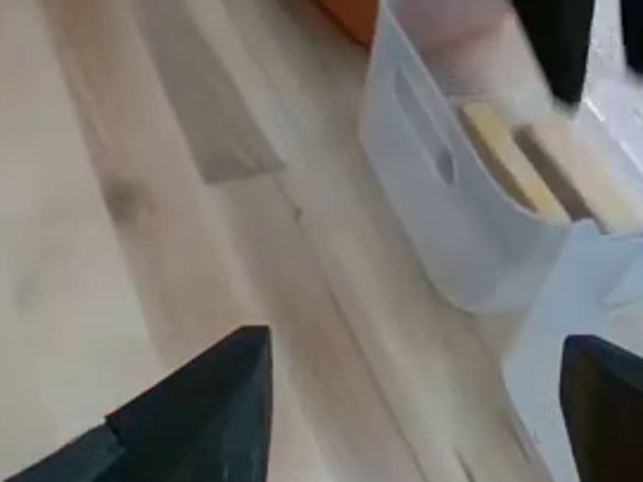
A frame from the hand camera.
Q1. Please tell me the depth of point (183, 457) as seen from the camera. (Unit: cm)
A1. About 7.0 cm.

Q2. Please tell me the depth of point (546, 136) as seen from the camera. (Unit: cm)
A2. About 38.7 cm.

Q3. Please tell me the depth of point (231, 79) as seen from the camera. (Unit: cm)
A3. About 38.9 cm.

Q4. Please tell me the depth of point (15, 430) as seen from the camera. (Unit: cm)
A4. About 27.1 cm.

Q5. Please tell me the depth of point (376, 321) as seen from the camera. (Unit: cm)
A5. About 32.4 cm.

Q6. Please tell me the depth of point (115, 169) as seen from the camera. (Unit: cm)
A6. About 34.2 cm.

